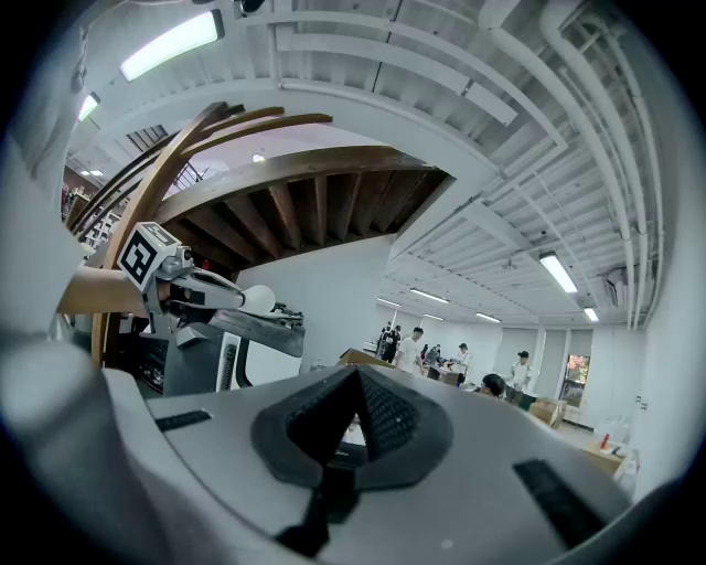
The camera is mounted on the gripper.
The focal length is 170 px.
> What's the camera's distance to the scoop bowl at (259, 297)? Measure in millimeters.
239 millimeters
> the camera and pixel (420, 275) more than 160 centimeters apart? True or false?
true
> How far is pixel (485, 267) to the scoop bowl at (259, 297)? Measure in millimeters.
3334 millimeters
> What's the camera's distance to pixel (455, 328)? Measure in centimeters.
568.6 centimeters
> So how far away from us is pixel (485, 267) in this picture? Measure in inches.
98.3 inches
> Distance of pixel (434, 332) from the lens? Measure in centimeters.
617.2 centimeters
